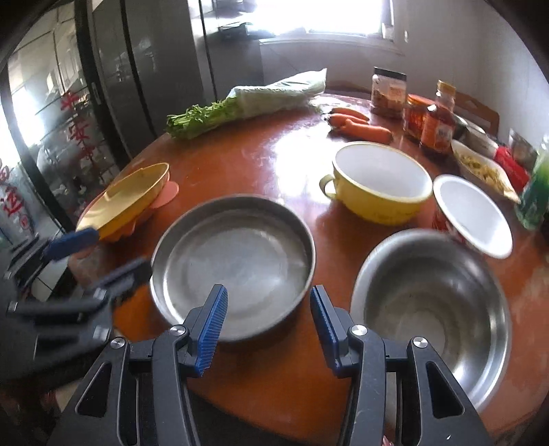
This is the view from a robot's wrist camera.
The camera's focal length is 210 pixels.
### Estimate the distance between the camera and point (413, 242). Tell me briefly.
13.0 centimeters from the camera.

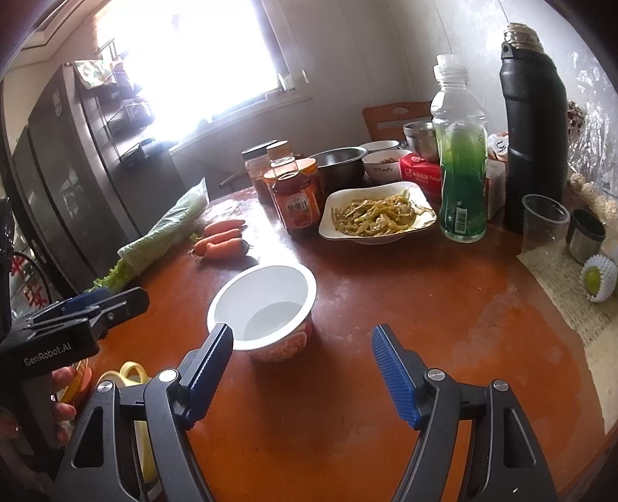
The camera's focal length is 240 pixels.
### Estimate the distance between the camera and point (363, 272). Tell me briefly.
28.5 centimeters from the camera.

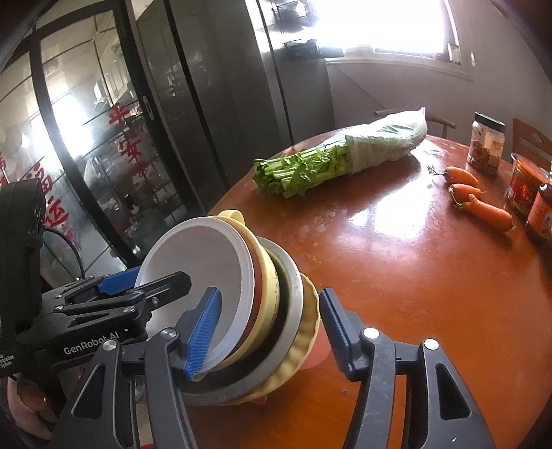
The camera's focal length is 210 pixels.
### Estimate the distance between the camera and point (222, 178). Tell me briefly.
125.8 centimeters from the camera.

